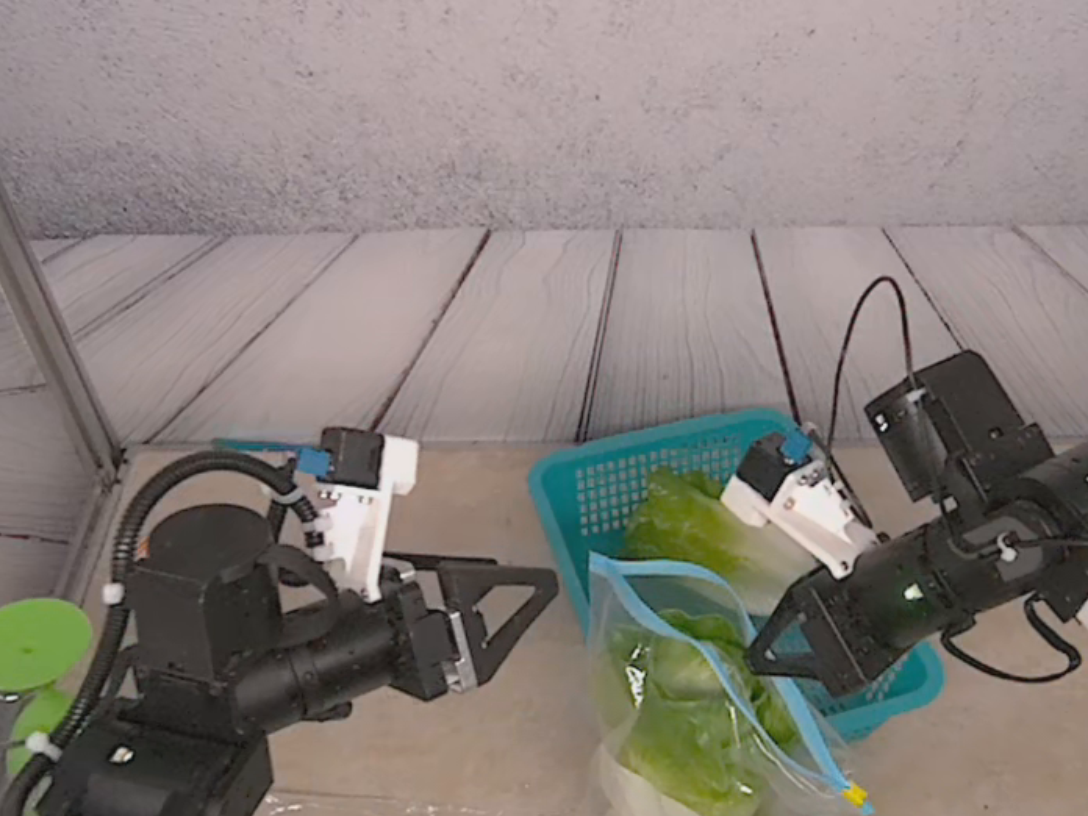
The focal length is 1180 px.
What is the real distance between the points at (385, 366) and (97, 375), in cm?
29.5
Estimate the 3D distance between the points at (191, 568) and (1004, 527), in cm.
36.9
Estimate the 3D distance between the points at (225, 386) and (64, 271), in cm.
18.5
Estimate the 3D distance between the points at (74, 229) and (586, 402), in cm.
51.2
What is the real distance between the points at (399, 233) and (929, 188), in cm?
47.9
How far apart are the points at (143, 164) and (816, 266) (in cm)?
61.1
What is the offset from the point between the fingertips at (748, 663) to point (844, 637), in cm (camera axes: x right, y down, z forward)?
4.0, -2.5, -9.6
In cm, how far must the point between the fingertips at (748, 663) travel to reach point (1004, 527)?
23.5
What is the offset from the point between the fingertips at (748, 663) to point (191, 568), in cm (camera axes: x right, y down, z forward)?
-27.7, -6.5, -20.1
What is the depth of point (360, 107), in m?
0.992
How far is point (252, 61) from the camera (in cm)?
96.4
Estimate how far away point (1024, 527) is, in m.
0.524
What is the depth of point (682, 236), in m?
1.089
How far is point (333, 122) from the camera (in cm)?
100.2
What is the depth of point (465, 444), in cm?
126.5
